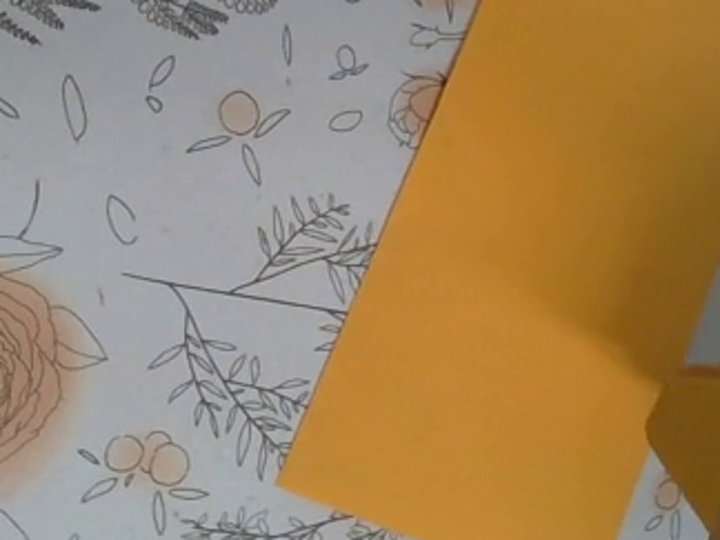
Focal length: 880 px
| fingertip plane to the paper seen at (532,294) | 4.8 in |
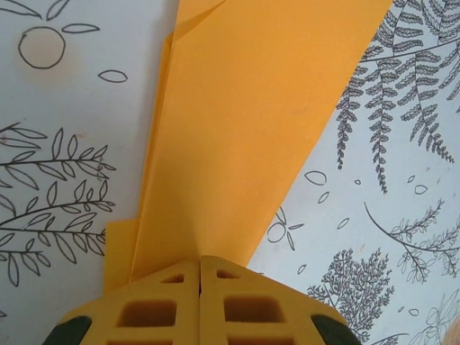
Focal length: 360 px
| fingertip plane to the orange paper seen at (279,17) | 1.0 in |
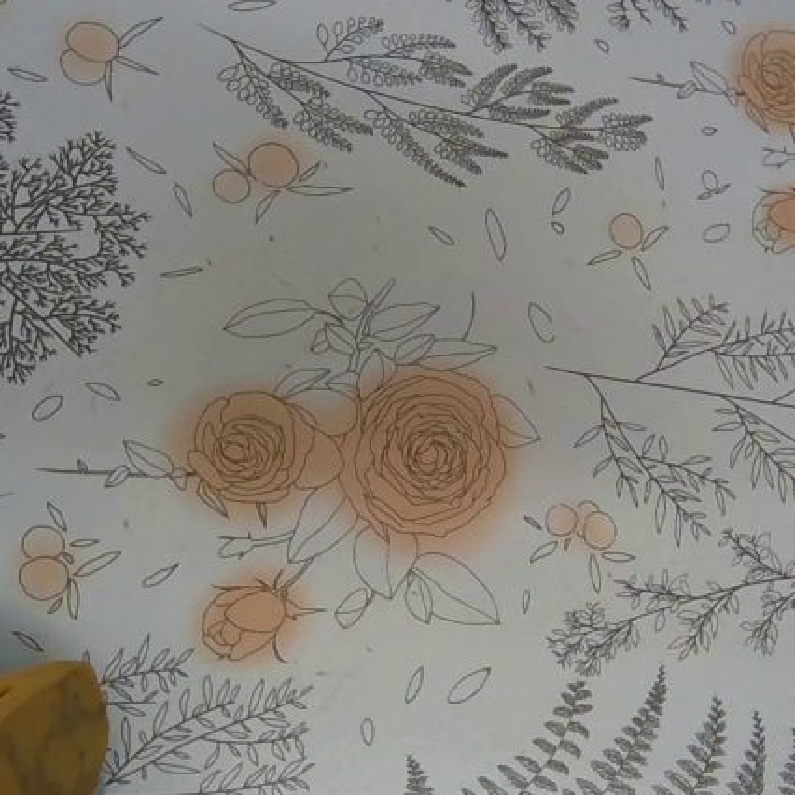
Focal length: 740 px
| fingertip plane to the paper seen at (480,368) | 3.9 in |
